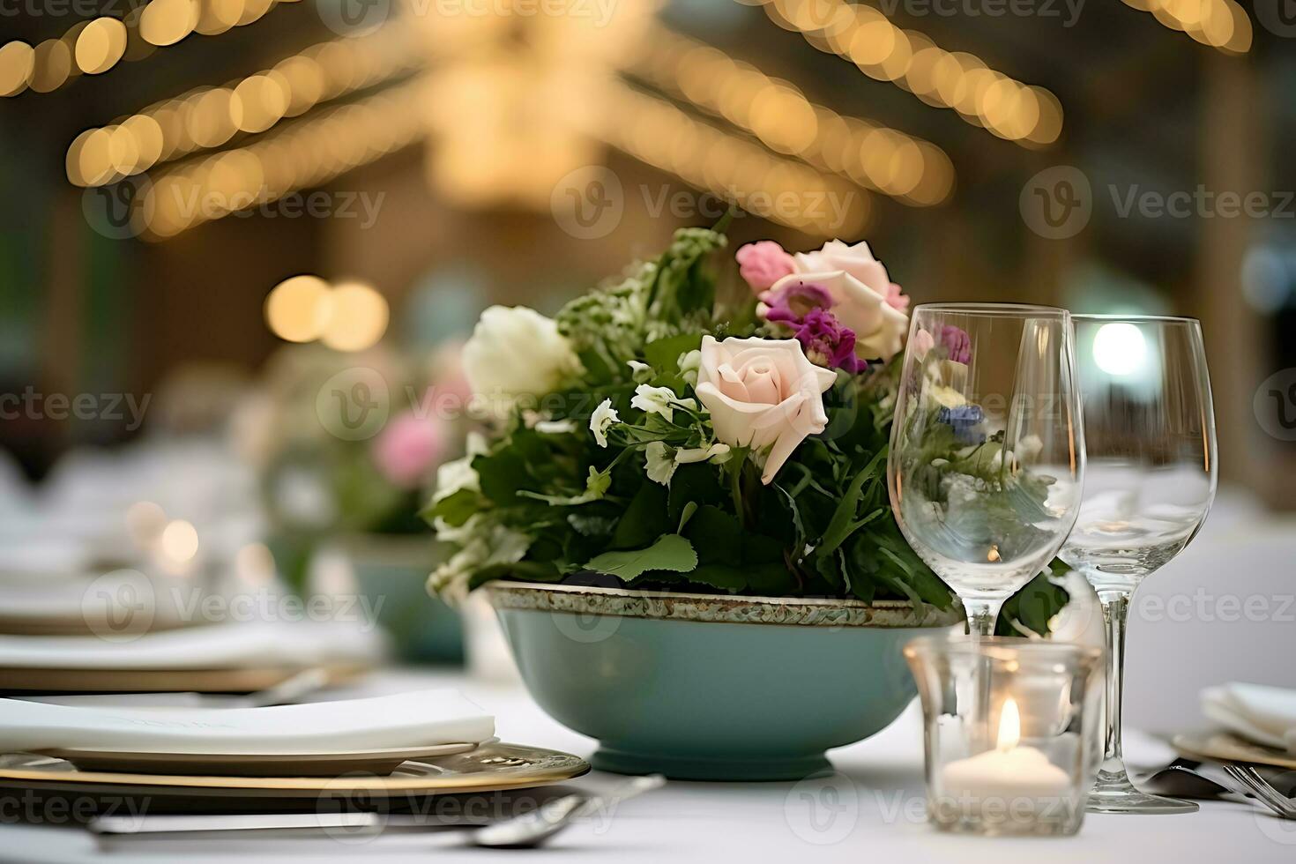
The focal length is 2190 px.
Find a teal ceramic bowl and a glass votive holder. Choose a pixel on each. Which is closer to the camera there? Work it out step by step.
Teal ceramic bowl: pixel (711, 675), depth ~ 88.7 cm
Glass votive holder: pixel (1009, 733), depth ~ 75.4 cm
Comparison: 75.4 < 88.7
Closer: glass votive holder
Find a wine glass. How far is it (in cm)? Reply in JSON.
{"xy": [1136, 486], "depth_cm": 86.5}
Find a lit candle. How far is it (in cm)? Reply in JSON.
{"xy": [1006, 770], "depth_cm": 76.1}
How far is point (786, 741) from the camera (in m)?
0.910
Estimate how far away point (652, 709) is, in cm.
90.0
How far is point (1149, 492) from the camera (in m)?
0.865
